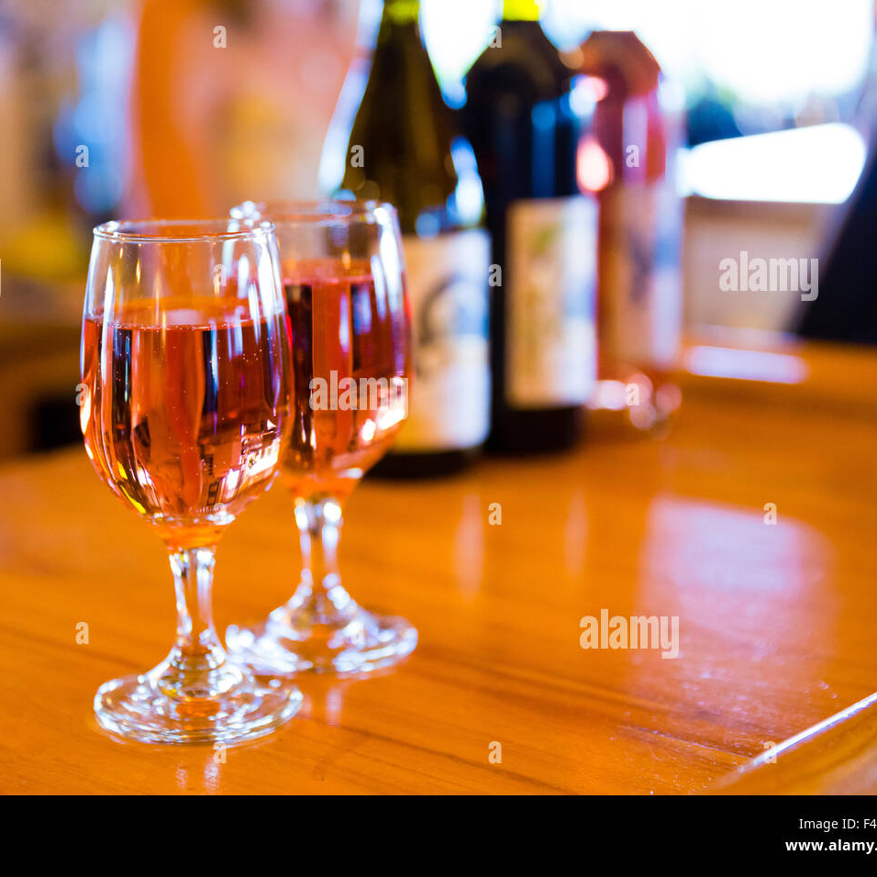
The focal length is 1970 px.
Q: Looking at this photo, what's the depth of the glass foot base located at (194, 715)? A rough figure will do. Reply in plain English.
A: Looks like 24in.
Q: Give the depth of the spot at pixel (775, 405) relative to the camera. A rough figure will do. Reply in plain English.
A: Roughly 39in from the viewpoint.
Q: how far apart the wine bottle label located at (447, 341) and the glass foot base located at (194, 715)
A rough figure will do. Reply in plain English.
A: 10in
